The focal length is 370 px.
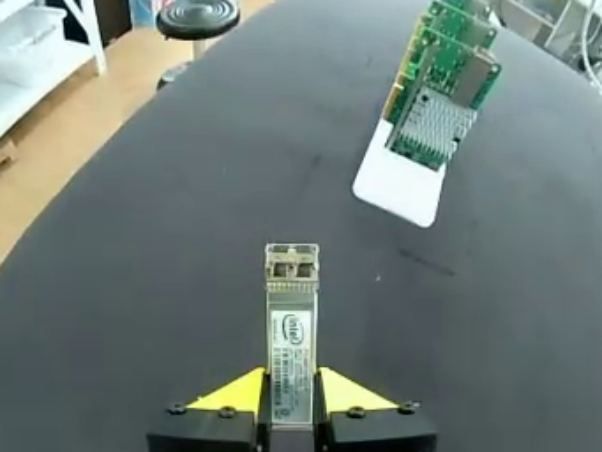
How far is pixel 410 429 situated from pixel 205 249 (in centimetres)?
22.8

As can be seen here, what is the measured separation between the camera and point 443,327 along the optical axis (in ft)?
0.897

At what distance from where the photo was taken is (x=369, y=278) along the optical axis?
0.942ft

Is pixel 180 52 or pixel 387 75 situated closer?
pixel 387 75

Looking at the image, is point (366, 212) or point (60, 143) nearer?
point (366, 212)

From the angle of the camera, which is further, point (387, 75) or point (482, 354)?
point (387, 75)

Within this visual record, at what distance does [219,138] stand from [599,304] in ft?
1.461

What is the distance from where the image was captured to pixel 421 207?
32.8cm

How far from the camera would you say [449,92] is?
0.821ft

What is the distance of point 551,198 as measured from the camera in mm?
381

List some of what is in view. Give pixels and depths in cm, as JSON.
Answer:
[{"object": "optical module", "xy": [292, 309], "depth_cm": 10.0}]

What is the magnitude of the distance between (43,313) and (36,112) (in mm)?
1557

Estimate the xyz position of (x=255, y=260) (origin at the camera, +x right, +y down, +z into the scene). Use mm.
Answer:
(-35, 26, 279)

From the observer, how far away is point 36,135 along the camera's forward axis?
1.224 meters

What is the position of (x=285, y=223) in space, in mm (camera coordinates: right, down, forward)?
(-13, -2, 301)

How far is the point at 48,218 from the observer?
26.5 centimetres

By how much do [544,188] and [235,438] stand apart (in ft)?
1.498

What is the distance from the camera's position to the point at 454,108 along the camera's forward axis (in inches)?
10.17
